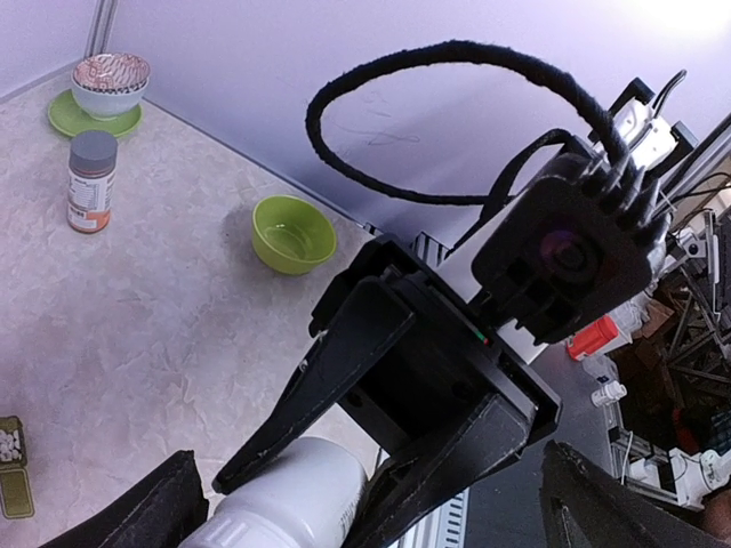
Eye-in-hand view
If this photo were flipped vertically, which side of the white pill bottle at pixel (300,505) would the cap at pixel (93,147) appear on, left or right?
Left.
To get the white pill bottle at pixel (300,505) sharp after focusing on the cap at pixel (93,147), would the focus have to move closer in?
Yes.
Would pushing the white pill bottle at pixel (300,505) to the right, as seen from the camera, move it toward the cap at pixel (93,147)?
No.
